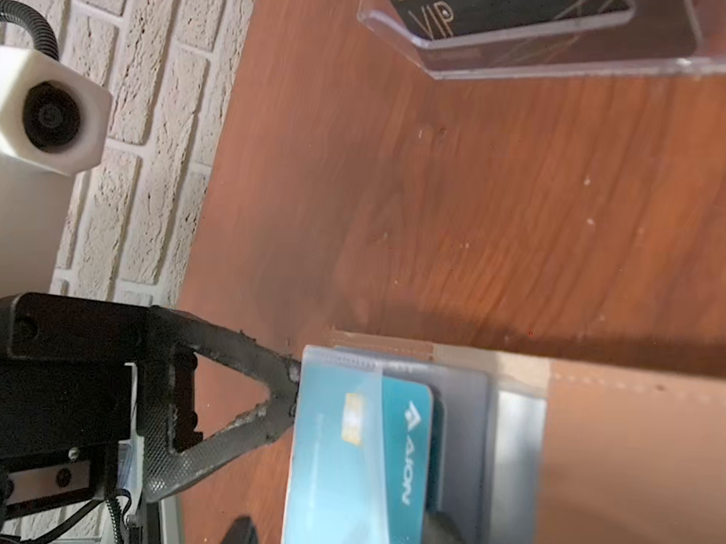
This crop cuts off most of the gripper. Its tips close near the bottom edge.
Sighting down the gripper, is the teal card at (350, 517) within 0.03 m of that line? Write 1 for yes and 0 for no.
1
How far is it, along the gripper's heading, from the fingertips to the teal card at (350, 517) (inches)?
0.6 in.
